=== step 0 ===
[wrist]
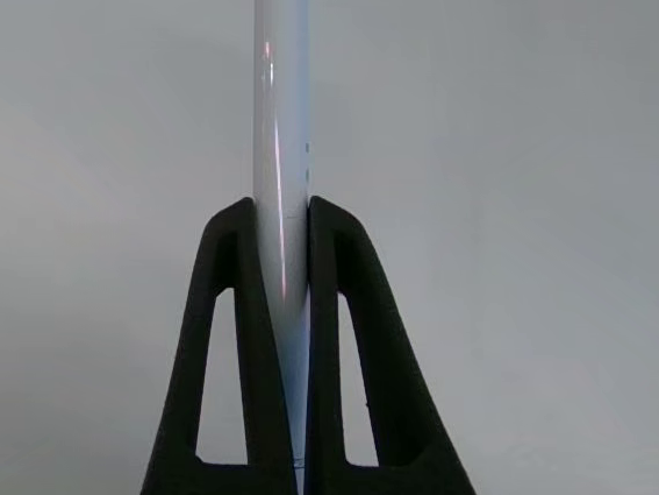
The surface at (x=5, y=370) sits 165 mm from the camera.
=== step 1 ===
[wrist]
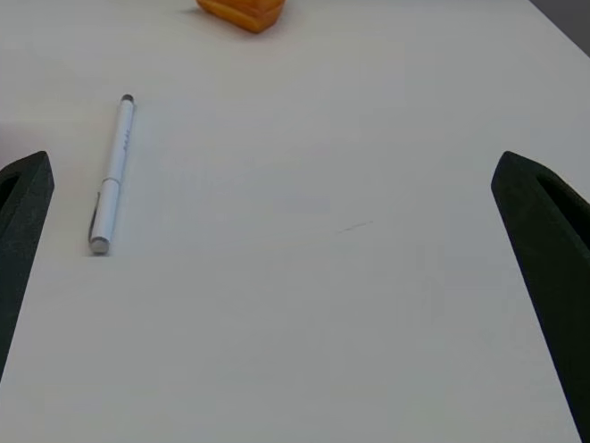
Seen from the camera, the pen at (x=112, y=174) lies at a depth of 293 mm.
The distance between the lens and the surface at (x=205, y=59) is 417 mm.
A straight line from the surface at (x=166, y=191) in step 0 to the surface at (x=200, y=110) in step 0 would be 24 mm long.
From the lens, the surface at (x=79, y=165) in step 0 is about 182 mm away.
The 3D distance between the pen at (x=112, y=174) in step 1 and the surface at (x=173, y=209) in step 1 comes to 40 mm.
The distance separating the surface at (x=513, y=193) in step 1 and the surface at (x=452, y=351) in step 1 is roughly 123 mm.
